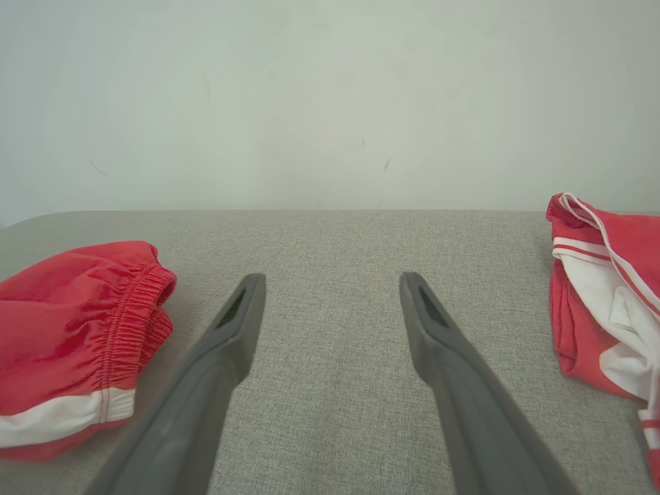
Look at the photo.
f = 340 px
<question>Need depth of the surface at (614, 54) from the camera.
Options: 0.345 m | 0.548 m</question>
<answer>0.345 m</answer>
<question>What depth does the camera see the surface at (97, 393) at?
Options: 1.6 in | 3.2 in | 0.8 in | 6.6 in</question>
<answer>6.6 in</answer>
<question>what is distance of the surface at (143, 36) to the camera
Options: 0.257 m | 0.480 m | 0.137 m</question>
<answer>0.480 m</answer>
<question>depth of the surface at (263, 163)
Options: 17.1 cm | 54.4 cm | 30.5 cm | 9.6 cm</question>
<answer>54.4 cm</answer>
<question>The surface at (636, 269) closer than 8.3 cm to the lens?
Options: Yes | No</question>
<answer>No</answer>
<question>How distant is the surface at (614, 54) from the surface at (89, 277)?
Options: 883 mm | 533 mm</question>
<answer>533 mm</answer>
